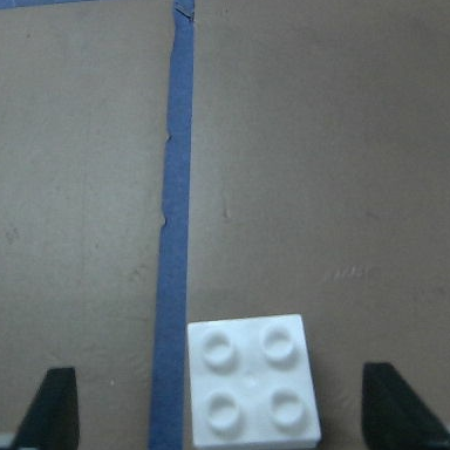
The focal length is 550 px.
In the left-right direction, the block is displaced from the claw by 8 millimeters to the right.
